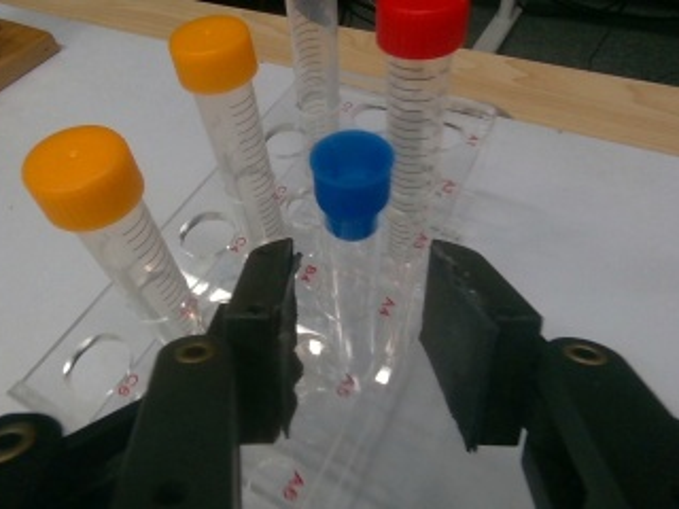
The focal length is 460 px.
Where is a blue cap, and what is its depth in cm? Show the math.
Pixel: (351, 155)
Opposite edges: (348, 133), (364, 237)
Apparent span = √((364 - 348)² + (237 - 133)²) = 105 px
Actual span ≈ 2.0 cm
Depth = focal length × actual span / apparent span = 460 × 2.0 / 105 = 8.8 cm
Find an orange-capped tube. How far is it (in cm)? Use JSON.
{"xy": [83, 181], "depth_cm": 8.7}
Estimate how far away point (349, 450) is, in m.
0.168
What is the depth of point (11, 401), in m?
0.191
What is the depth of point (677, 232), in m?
0.211
